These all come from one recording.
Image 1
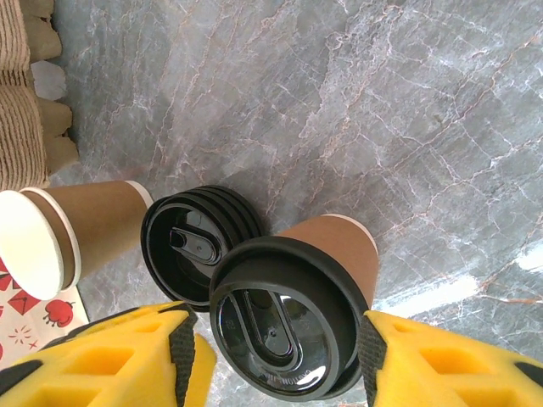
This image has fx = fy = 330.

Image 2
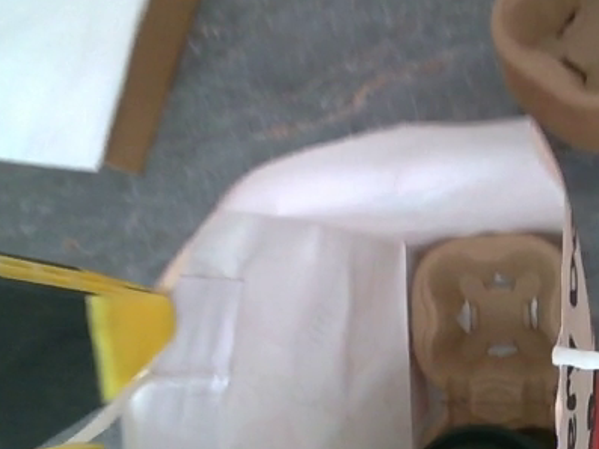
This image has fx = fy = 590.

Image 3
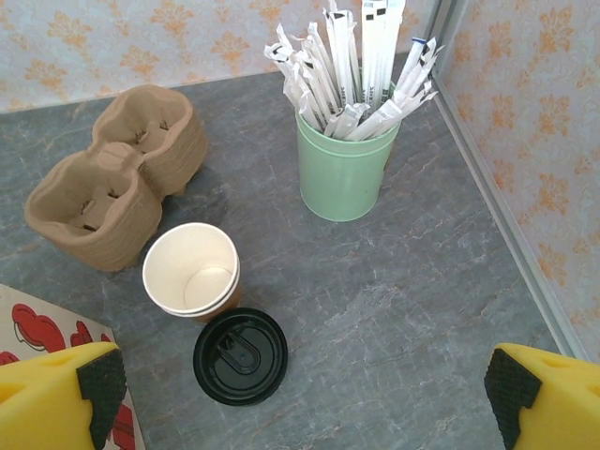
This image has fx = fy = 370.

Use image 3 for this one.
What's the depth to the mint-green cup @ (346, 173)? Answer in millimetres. 384 mm.
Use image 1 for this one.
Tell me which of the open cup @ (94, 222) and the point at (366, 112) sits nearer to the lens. The point at (366, 112).
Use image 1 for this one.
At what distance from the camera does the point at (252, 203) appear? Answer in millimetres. 270 mm.
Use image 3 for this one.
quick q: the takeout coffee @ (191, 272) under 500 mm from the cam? Yes.
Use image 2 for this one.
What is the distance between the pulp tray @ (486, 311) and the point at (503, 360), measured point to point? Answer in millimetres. 36 mm.
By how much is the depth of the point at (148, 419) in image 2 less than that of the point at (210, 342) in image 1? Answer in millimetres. 122 mm.
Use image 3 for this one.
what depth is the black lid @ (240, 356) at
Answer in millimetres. 363 mm.
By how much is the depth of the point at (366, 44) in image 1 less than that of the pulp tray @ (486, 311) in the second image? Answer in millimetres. 197 mm.
